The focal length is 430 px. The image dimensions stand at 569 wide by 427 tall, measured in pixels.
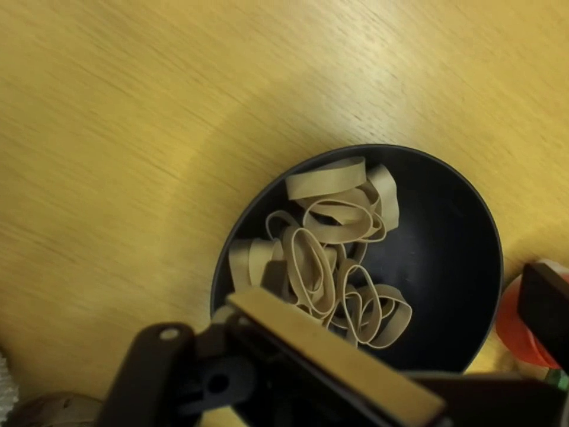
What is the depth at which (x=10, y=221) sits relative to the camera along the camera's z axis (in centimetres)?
26.4

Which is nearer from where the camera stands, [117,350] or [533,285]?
[533,285]

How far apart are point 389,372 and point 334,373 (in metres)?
0.01

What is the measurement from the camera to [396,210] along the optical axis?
0.28 metres

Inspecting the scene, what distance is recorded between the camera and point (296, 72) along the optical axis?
0.27 meters

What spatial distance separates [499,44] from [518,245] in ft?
0.49

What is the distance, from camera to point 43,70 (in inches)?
9.72

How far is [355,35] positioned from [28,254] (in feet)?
0.77

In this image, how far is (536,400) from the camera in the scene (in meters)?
0.08

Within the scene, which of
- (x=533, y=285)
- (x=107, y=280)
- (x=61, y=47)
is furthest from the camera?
(x=107, y=280)

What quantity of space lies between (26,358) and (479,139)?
32.8 centimetres

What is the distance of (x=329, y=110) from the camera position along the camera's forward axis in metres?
0.27

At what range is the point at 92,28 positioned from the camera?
24.5 cm

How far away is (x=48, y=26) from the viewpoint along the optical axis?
24.2 centimetres

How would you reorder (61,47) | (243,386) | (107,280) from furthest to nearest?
1. (107,280)
2. (61,47)
3. (243,386)

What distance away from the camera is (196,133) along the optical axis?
26.6 cm

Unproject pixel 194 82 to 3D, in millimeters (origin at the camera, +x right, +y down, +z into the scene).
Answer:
(-52, -76, 259)

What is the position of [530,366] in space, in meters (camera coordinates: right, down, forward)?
(0.212, 0.132, 0.357)

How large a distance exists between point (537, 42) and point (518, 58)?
1.7cm

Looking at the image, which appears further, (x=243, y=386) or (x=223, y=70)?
(x=223, y=70)

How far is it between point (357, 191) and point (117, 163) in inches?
5.60

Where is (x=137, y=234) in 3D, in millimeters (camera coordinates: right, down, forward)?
(-89, 13, 276)

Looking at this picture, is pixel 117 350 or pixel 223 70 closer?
pixel 223 70
